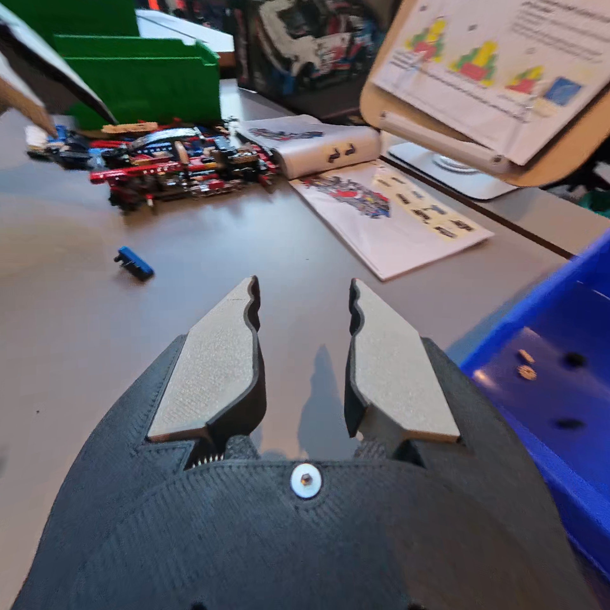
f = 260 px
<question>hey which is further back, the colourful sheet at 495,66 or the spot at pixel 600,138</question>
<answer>the colourful sheet at 495,66</answer>
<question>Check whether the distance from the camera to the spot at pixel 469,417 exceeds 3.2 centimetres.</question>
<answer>yes</answer>
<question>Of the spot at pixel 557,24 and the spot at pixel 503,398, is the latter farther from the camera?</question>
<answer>no</answer>
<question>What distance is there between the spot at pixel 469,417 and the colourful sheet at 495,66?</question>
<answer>48.6 centimetres</answer>
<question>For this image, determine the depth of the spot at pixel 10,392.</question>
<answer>19.1 centimetres</answer>
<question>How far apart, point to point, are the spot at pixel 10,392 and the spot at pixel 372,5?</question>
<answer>70.7 centimetres</answer>
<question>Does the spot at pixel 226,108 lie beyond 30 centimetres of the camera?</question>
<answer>yes</answer>
